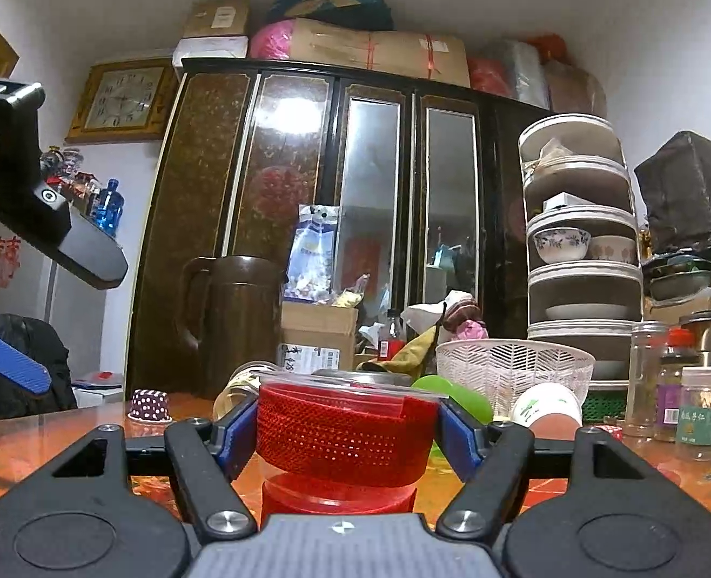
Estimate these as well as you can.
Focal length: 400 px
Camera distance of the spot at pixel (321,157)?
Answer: 1.41 metres
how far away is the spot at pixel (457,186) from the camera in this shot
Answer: 1.46 metres
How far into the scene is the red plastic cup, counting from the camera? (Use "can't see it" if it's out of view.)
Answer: 0.10 metres
